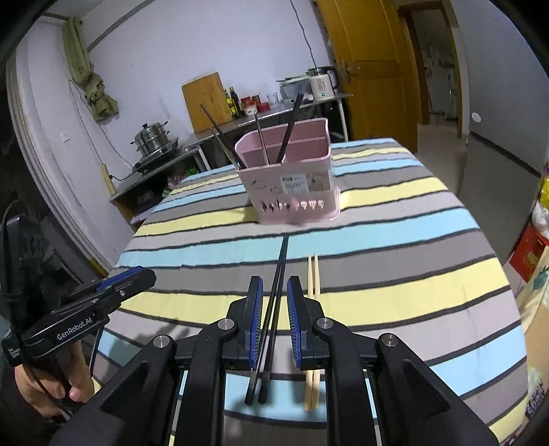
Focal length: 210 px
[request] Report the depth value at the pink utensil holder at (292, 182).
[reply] The depth is 11.9 inches.
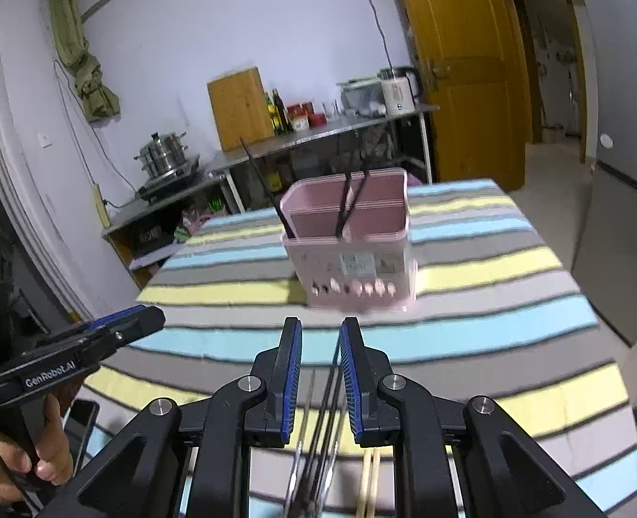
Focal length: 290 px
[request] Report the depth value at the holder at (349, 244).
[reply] The depth is 12.0 inches.
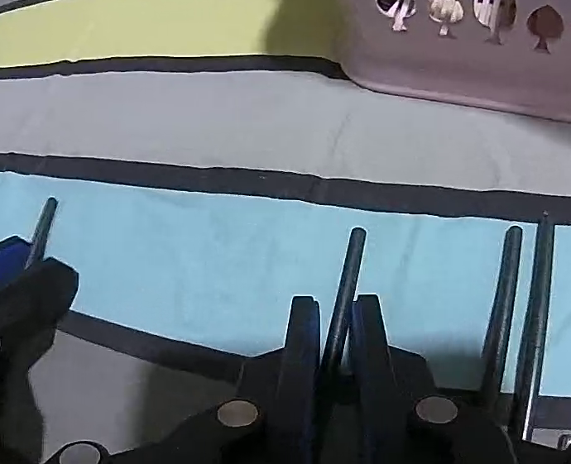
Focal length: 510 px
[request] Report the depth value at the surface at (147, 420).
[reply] The depth is 5.0 inches.
